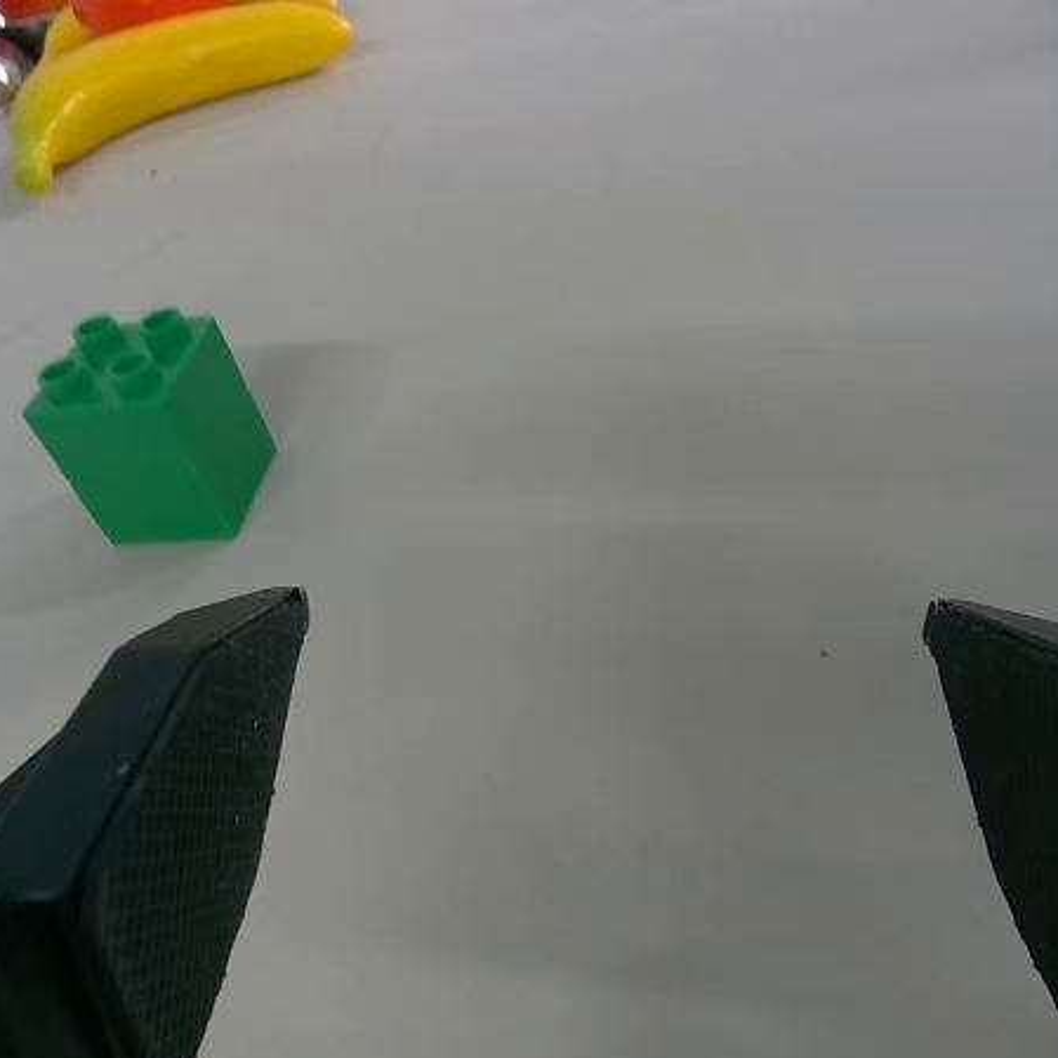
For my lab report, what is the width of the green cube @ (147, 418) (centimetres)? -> My estimate is 4.4 cm.
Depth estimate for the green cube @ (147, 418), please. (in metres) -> Its depth is about 0.190 m.
